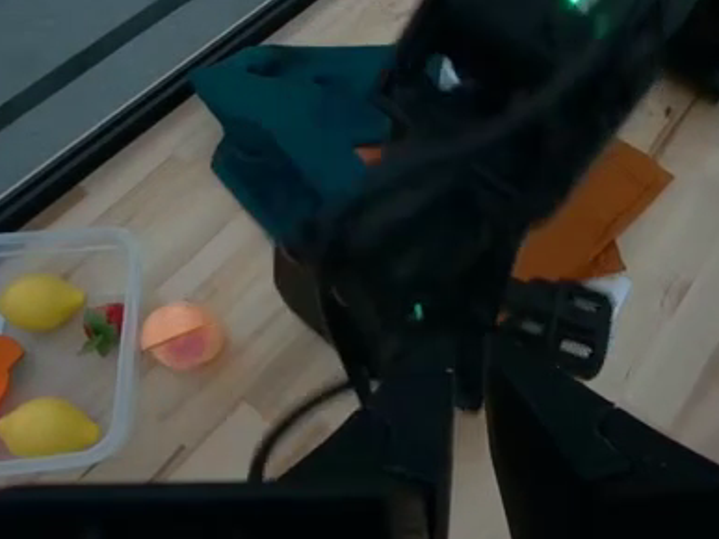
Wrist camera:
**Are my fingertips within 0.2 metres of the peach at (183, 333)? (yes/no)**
No.

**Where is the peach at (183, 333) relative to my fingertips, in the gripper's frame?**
0.179 metres left, 0.143 metres down, 0.293 metres forward.

